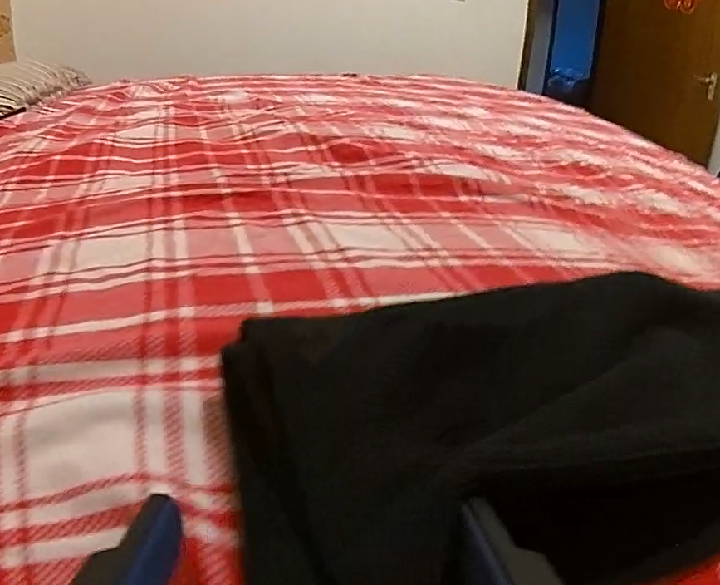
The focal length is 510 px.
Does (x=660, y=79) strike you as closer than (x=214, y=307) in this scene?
No

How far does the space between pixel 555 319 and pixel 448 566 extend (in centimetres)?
14.3

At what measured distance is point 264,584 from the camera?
0.410 feet

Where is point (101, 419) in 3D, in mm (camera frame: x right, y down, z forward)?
(-95, 45, 165)

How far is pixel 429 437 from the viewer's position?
0.161 metres

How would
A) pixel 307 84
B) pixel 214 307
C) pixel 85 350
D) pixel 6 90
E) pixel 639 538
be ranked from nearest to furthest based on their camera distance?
pixel 639 538 → pixel 85 350 → pixel 214 307 → pixel 6 90 → pixel 307 84

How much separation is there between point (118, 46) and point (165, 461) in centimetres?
216.3

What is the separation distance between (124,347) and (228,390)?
0.202 ft

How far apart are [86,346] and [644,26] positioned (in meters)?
3.456

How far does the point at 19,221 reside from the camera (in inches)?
12.58

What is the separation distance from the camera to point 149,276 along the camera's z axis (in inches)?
10.21

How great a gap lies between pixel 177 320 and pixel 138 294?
0.035m

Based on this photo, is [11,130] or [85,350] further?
[11,130]

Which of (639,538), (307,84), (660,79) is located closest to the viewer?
(639,538)

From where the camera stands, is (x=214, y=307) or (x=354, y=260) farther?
(x=354, y=260)

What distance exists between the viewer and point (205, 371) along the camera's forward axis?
198 millimetres

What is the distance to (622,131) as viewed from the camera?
1.265 m

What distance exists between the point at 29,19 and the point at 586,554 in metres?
2.196

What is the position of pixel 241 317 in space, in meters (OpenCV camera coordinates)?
(-0.056, 0.011, 0.236)

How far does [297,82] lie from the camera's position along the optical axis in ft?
3.763

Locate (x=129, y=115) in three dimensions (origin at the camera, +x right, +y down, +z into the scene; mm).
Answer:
(-329, -274, 668)

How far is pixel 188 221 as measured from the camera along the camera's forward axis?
33.0 cm

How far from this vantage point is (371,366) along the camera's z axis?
17.9cm
